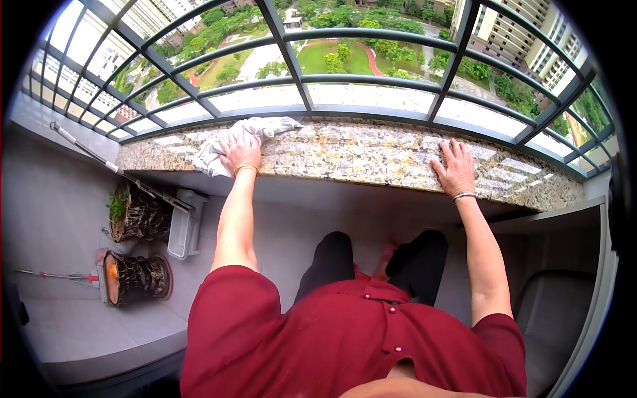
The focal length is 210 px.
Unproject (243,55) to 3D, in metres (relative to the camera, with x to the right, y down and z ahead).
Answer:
(-3.492, -7.799, 8.195)

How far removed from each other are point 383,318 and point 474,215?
0.925 ft

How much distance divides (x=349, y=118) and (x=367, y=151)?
0.104 m

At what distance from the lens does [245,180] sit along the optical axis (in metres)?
0.439

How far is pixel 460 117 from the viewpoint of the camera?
41.2 centimetres

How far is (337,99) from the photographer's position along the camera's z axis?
1.651ft

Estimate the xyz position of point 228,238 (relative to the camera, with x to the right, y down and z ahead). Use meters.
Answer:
(-0.134, 0.056, 0.314)

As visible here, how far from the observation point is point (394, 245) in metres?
0.976

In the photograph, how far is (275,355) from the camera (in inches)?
5.86

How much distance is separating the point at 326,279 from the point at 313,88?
56.5cm

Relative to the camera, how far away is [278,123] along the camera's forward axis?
1.682ft

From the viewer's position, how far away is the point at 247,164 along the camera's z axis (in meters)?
0.484

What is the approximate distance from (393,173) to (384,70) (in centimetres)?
969.3

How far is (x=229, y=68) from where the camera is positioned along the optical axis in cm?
779.3

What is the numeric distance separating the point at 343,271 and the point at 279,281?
1.962 feet

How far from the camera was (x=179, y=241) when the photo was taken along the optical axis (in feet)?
3.833

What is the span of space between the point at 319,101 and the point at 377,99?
160 millimetres

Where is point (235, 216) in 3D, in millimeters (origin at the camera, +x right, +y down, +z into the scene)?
(-136, 22, 353)
